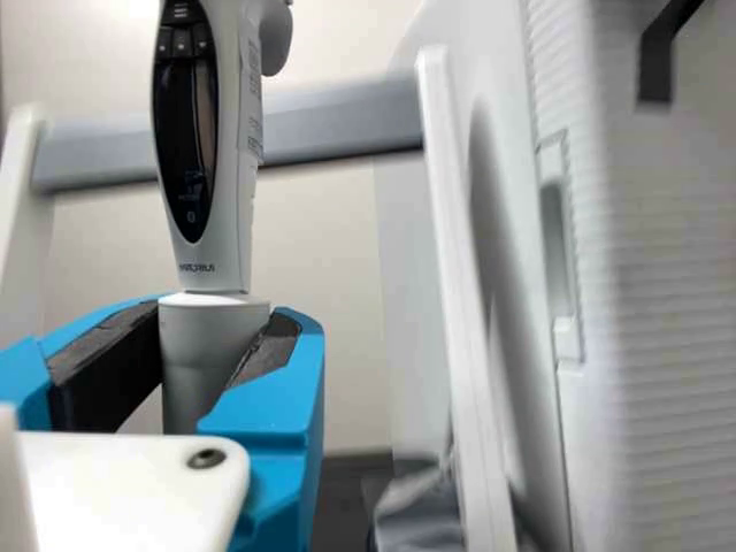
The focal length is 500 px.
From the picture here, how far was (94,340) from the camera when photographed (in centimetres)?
10.3

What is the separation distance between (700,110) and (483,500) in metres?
0.203

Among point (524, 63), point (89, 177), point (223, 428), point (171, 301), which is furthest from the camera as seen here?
point (89, 177)

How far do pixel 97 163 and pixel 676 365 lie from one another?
33.7 cm

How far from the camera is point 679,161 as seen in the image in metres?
0.229

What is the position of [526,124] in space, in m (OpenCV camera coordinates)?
(0.085, -0.082, 0.271)

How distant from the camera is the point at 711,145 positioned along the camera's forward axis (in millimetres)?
231

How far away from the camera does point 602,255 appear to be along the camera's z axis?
227 mm

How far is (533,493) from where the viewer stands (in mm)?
291

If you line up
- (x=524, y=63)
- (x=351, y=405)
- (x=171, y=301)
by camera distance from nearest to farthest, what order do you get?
(x=171, y=301) < (x=524, y=63) < (x=351, y=405)

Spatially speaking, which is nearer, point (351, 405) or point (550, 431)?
point (550, 431)

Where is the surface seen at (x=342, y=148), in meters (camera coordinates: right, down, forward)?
(-0.015, -0.077, 0.300)

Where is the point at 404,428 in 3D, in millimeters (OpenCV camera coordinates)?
(39, 160, 529)

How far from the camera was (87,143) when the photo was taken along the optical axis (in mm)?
320

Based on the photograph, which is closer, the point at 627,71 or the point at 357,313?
the point at 627,71

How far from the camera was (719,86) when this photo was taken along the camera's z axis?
0.233m

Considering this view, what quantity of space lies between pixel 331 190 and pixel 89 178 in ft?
2.021

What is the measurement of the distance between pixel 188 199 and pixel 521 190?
0.209 metres

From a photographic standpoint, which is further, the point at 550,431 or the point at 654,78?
the point at 550,431

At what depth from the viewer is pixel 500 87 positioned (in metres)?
0.296

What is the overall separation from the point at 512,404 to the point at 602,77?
18.6cm

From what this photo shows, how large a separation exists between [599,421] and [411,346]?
0.260m

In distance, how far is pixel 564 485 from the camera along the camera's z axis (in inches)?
10.22
